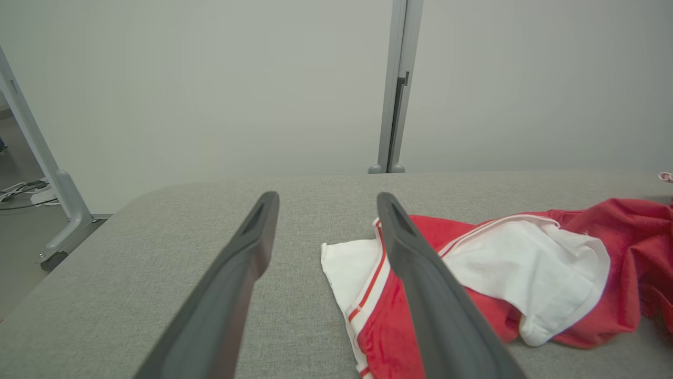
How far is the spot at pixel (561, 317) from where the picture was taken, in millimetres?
Its depth is about 191 mm.
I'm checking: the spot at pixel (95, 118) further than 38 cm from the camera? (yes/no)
Yes
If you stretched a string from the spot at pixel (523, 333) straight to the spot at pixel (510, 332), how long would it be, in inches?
roughly 0.6 in
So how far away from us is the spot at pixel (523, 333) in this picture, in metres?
Maybe 0.195 m.
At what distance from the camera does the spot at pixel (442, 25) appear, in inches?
About 23.2 in from the camera.
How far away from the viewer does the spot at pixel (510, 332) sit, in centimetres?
Close to 19.0 cm.
